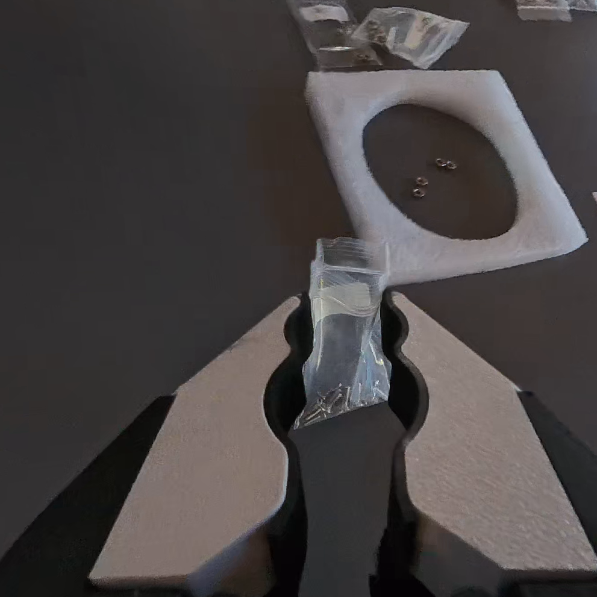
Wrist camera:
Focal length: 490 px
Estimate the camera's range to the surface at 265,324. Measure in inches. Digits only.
4.6

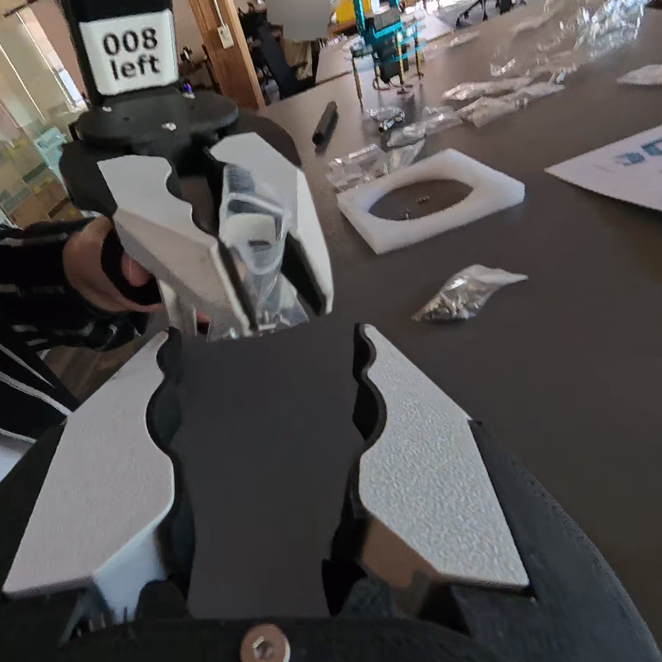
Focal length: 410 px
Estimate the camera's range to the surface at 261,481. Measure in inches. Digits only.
8.0

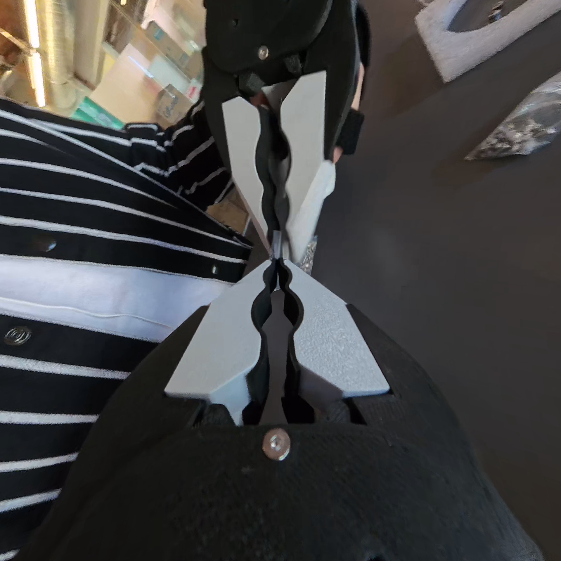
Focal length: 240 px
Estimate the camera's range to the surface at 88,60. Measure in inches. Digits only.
157.9

